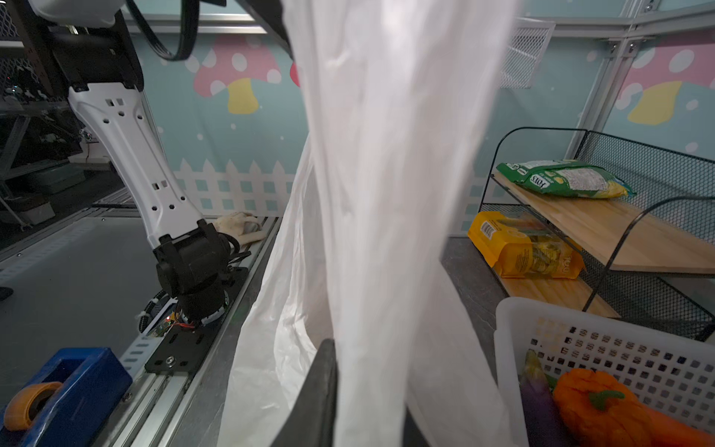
> Please give distance of the point at x=523, y=168 from the point at x=503, y=270. [meters]
About 0.180 metres
> Between the point at x=569, y=263 and the point at x=238, y=267, how far is it (meters)?
About 0.630 metres
> Estimate the distance between the camera and the point at x=569, y=263. [meters]
About 0.453 metres
> Is the point at x=523, y=168 less than 0.36 metres away from where the picture was taken?
Nope
> Find the distance between the point at x=87, y=356 and the point at x=586, y=218. [meters]
About 0.655 metres
> For this image, determine the depth of the point at x=503, y=270. [meters]
About 0.466 metres
> What is the depth value of the point at x=586, y=218 (meters)?
About 0.355 metres
> Could you estimate how far the point at x=238, y=267 is from the camera (meters)?
About 0.510 metres
